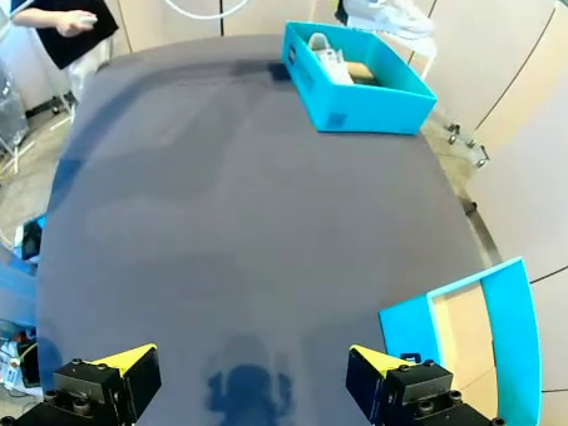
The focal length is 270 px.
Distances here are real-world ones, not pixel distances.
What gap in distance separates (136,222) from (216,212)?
0.154 meters

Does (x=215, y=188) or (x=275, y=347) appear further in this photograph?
(x=215, y=188)

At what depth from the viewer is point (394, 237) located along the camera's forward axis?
0.490 metres

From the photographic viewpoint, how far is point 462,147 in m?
1.981

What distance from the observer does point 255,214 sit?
1.544ft

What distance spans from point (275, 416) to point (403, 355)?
21.9 centimetres

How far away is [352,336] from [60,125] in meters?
2.475

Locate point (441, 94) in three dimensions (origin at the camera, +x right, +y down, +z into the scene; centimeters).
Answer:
(139.6, -108.8, 185.6)

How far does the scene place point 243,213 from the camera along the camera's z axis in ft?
1.538

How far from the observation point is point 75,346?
30.4 centimetres

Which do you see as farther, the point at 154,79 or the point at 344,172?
the point at 154,79

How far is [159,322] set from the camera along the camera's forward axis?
0.357 m

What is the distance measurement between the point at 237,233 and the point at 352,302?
23.0cm

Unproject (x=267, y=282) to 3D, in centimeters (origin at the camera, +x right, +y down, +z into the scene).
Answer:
(-2.6, 11.2, 41.4)

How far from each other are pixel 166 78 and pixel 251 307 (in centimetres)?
68.6

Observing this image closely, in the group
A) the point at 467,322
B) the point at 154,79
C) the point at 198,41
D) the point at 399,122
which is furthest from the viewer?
the point at 198,41

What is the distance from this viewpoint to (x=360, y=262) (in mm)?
454

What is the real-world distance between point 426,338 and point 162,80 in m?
0.860

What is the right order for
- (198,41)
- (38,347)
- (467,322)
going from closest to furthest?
(38,347), (467,322), (198,41)

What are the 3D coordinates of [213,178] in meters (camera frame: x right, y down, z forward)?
(-0.134, -0.069, 0.497)

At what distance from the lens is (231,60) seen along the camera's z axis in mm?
727

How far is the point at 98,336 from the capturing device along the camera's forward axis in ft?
1.062

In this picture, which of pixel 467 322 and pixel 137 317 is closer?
pixel 137 317
